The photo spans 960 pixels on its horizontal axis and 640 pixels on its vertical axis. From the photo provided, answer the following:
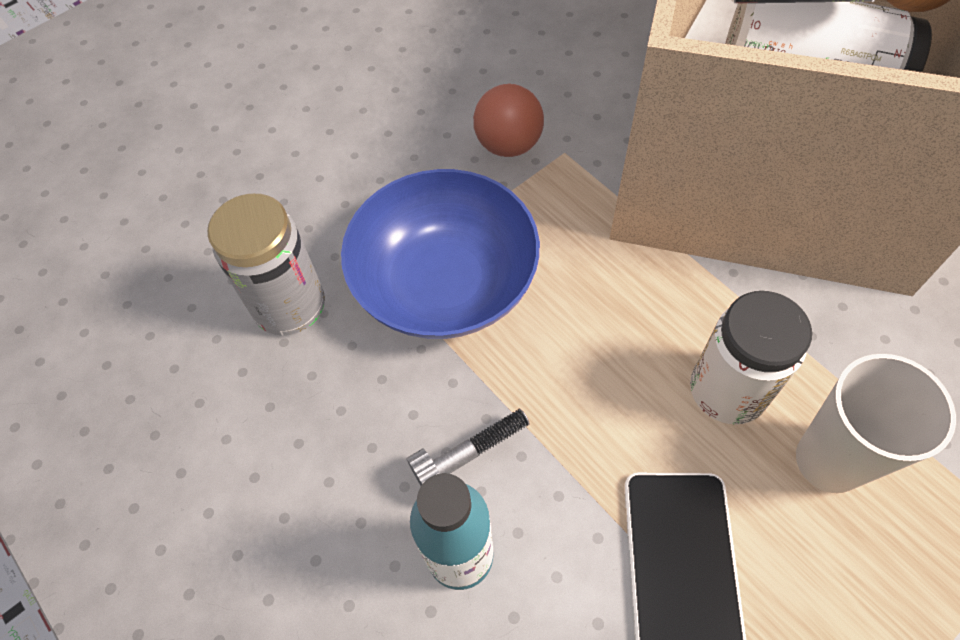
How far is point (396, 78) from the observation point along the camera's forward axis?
2.590 feet

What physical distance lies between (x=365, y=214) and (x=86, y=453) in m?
0.297

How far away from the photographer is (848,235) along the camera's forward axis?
59.8 centimetres

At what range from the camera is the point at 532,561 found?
552mm

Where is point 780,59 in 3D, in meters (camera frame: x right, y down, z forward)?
(0.191, -0.165, 0.480)

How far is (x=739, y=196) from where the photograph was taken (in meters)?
0.591

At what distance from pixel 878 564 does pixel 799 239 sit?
0.832 ft

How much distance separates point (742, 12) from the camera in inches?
25.34

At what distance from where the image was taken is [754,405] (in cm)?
55.6

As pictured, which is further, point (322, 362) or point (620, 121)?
point (620, 121)

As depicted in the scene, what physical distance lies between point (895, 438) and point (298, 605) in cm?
44.1

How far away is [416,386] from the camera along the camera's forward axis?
0.622 metres

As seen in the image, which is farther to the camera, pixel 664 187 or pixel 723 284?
pixel 723 284

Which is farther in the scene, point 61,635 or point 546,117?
point 546,117

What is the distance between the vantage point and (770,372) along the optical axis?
510 millimetres

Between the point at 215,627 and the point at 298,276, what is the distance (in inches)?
10.32

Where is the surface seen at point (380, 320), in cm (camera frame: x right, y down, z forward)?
(-7.8, 0.0, 59.6)

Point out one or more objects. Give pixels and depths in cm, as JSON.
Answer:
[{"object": "bottle", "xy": [452, 531], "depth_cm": 43.1}, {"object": "bolt", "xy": [466, 448], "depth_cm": 56.7}]
